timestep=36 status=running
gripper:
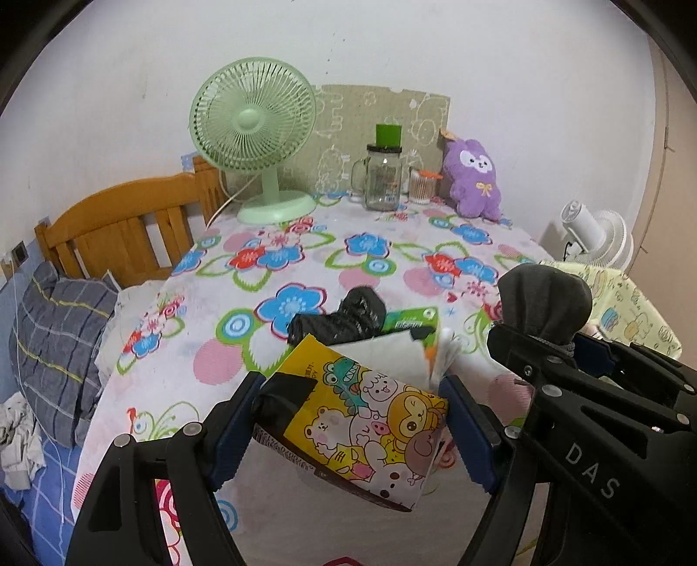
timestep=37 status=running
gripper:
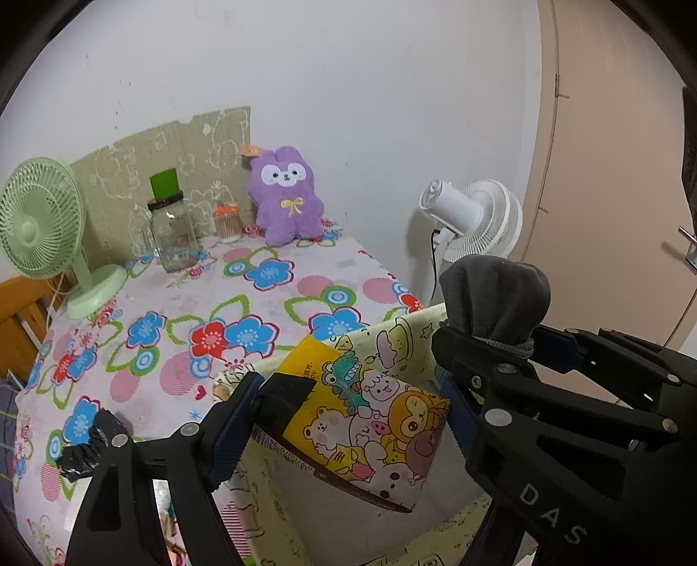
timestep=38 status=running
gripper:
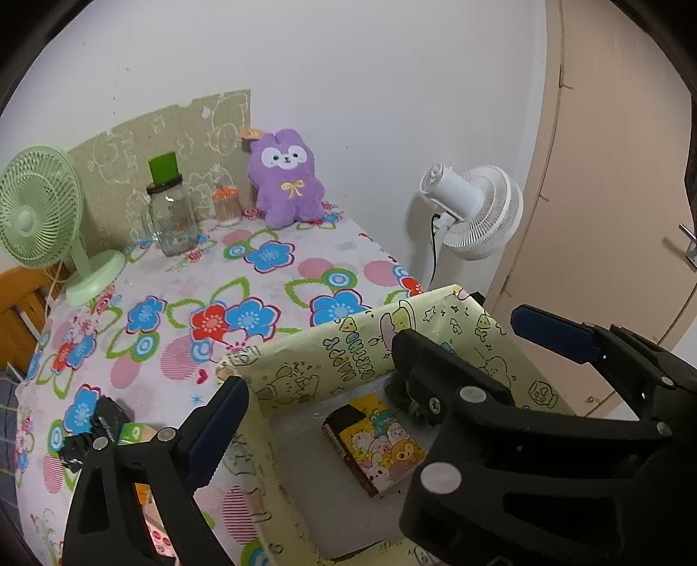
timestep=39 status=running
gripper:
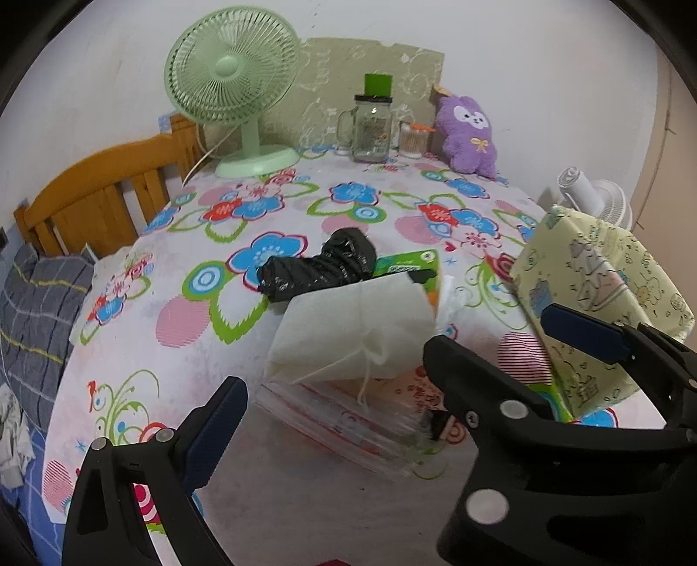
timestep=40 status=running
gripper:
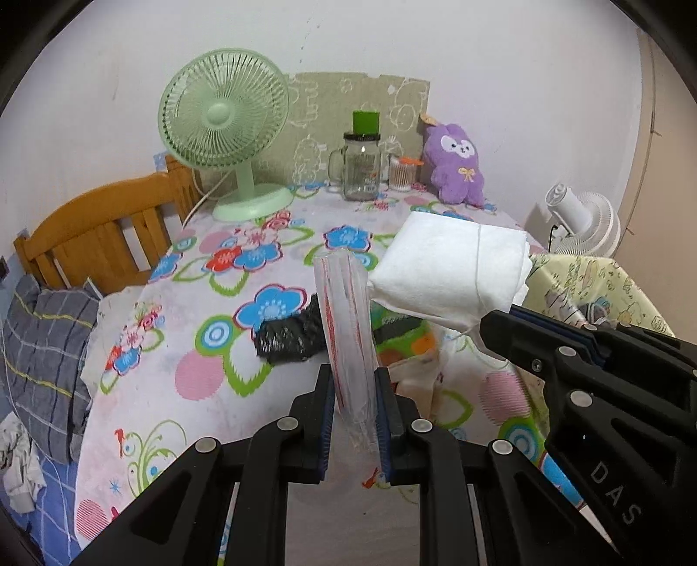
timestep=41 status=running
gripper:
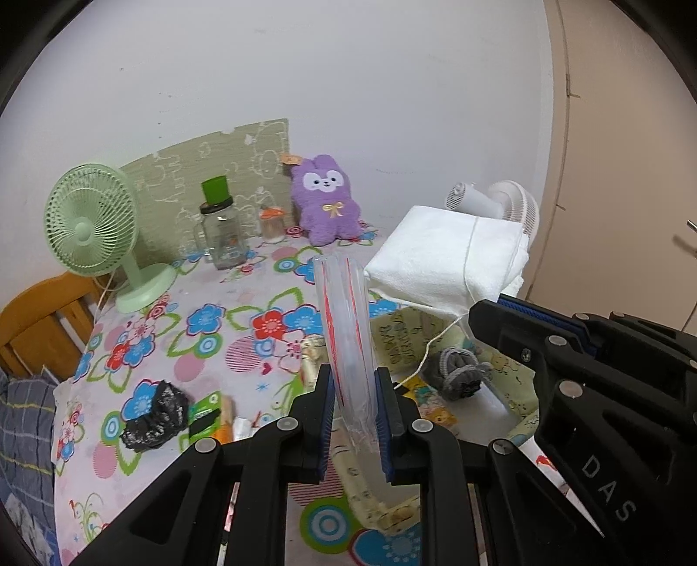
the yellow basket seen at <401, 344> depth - 259 mm
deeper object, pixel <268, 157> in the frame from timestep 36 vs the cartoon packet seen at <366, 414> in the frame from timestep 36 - pixel <268, 157> in the frame from timestep 36
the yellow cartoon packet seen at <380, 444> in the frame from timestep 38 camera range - 178 mm
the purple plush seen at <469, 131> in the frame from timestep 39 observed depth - 446 mm
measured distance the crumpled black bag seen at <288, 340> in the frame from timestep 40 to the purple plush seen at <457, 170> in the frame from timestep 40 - 514 mm
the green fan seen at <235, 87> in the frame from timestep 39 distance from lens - 269 mm
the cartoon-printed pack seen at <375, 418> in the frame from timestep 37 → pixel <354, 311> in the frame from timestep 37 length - 261 mm
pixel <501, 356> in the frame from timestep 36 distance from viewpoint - 117 mm
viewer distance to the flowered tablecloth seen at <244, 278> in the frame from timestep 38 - 369 mm
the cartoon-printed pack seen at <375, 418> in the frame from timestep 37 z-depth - 93 mm
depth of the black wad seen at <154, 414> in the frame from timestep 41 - 226 mm
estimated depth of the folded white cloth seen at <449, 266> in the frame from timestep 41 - 126 mm
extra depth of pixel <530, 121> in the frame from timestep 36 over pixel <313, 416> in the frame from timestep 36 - 409 mm
